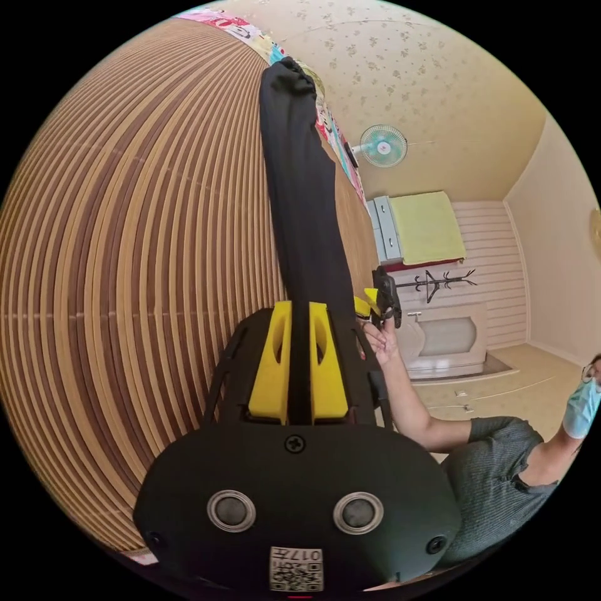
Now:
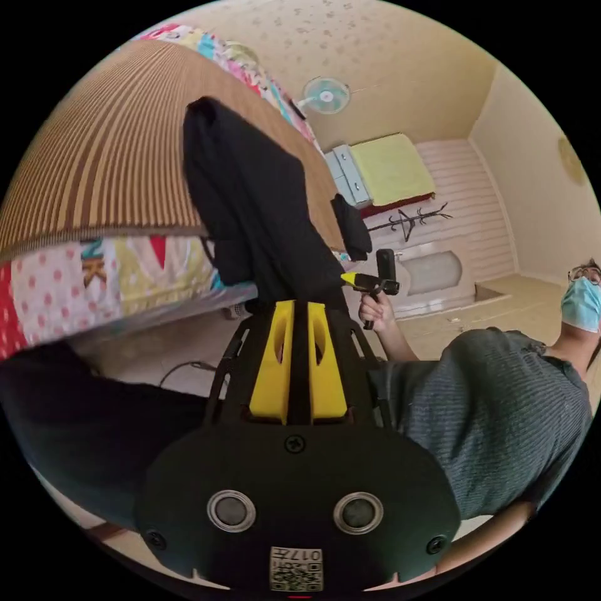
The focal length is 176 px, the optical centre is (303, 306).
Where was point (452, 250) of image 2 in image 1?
[470, 317]
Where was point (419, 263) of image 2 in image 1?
[436, 325]
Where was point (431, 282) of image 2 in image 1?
[444, 346]
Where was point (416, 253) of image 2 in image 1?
[435, 315]
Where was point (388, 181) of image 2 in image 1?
[421, 240]
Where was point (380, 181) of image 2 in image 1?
[414, 240]
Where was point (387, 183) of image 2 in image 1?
[420, 242]
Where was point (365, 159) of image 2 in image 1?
[403, 214]
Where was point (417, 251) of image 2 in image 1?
[437, 314]
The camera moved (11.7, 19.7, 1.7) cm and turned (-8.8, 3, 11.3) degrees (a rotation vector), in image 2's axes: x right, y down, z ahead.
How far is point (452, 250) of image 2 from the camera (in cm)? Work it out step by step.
Same point in image 1: (470, 317)
Lens distortion: too large to triangulate
Depth by eye: about 191.4 cm
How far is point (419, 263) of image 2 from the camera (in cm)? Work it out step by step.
Same point in image 1: (436, 325)
Lens distortion: too large to triangulate
Depth by eye: about 216.4 cm
